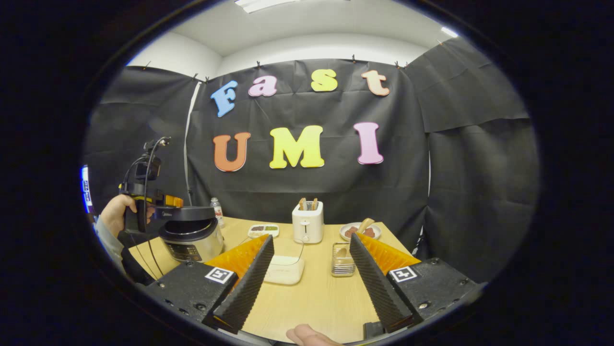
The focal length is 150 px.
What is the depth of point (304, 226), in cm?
61.5
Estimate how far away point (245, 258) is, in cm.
9.3
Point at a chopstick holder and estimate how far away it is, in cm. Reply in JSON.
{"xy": [342, 260], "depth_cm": 39.5}
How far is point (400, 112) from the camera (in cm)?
88.6
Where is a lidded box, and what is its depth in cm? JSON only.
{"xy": [284, 269], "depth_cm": 40.1}
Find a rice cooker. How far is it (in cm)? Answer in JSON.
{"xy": [191, 234], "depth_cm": 32.6}
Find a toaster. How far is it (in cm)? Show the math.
Pixel: (308, 222)
Opposite edges: (292, 221), (323, 221)
Size in pixels = 323 - 292 = 31 px
Real size ~ 13.3 cm
Depth = focal length * real size / size in pixels = 150 * 13.3 / 31 = 64.4 cm
